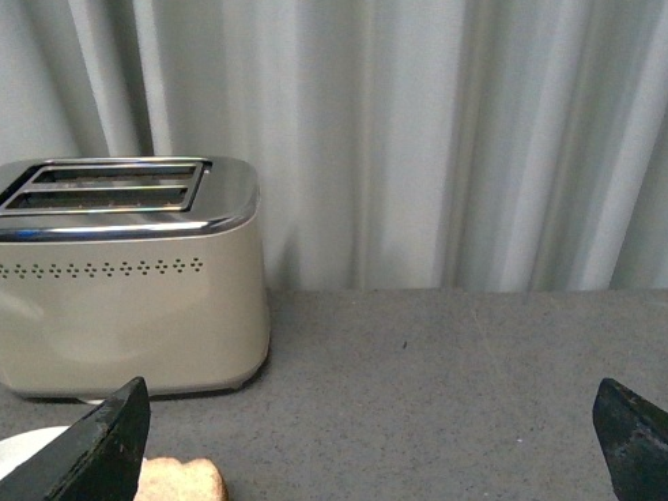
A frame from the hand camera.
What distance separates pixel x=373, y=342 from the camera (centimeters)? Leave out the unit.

56.6

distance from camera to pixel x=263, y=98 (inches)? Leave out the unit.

22.9

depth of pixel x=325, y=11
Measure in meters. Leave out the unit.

0.527

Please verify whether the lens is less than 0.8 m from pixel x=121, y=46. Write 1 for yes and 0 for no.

1

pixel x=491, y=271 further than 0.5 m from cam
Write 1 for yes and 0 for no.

1

